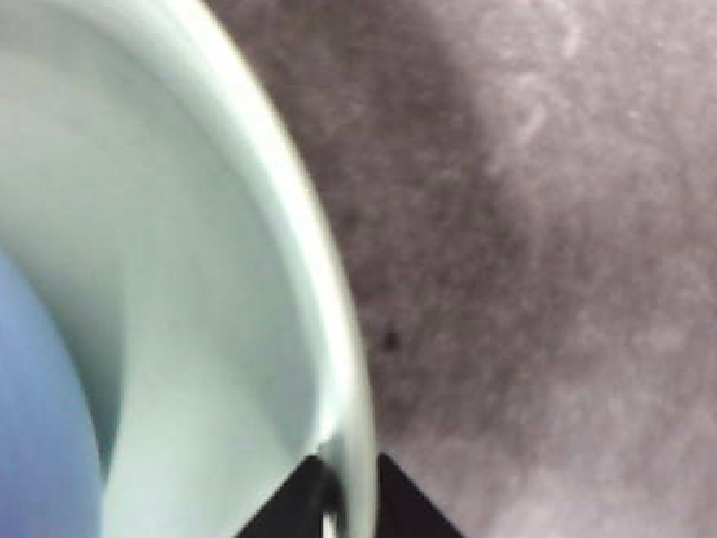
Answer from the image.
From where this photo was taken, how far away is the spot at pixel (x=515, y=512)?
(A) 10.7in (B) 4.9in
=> (B)
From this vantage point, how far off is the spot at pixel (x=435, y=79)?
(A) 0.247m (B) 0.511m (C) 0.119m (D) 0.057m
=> (C)
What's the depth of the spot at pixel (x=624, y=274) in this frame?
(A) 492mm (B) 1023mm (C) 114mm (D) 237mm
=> (C)
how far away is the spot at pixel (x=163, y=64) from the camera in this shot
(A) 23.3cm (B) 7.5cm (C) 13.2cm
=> (C)
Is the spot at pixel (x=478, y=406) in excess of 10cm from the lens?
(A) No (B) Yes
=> (B)
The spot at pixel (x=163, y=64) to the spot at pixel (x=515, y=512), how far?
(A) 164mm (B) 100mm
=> (B)
